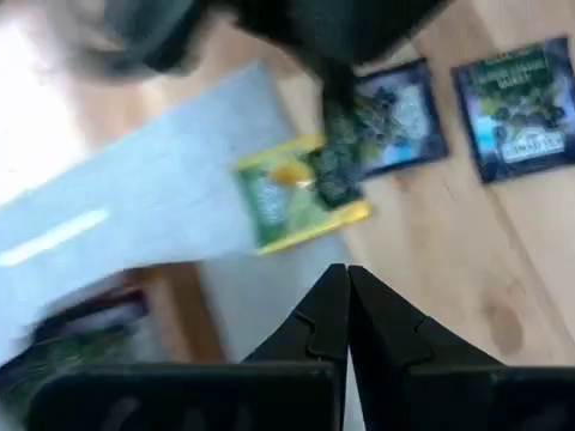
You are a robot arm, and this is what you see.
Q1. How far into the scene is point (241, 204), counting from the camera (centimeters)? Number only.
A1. 26.3

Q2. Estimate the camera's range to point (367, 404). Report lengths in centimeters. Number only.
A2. 8.0

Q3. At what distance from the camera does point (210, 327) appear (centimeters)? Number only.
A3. 26.2

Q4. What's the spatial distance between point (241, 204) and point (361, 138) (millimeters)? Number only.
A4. 90

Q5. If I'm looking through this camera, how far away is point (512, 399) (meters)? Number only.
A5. 0.033

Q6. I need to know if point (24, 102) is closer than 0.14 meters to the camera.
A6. No

